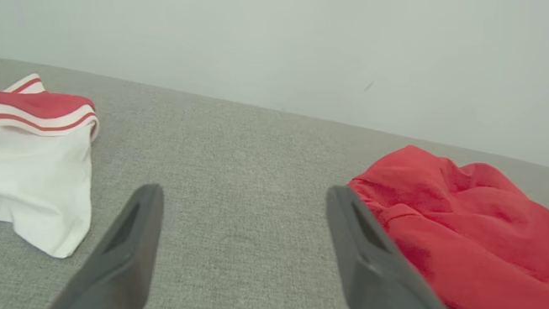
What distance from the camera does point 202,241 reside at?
24.2 centimetres

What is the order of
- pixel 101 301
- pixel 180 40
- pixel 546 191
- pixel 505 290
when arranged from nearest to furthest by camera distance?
pixel 101 301, pixel 505 290, pixel 546 191, pixel 180 40

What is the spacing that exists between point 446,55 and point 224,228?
535 millimetres

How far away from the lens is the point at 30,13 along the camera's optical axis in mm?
570

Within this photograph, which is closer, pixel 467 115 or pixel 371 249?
pixel 371 249

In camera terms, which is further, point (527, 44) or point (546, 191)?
point (527, 44)

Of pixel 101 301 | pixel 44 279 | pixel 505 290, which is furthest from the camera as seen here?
pixel 505 290

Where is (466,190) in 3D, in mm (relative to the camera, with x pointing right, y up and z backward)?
(147, -28, -325)

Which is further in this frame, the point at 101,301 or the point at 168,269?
the point at 168,269

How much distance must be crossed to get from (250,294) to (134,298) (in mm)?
149

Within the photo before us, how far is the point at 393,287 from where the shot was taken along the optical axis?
2.95 inches

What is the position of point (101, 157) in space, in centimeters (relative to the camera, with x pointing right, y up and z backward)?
(-12.8, -0.2, -29.1)

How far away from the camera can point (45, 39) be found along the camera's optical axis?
0.588m

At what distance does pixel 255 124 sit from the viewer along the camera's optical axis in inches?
16.11

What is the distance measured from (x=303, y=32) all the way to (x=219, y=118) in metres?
0.281

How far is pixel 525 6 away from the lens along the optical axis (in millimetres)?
636

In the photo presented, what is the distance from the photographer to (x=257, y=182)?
0.309 meters

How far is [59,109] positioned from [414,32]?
20.77 inches

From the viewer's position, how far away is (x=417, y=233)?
24.3cm

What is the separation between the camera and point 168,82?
635mm

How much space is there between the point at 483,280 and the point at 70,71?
0.439 m

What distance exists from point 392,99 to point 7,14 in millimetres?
604

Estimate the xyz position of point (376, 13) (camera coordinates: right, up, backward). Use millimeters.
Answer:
(146, 203, -620)
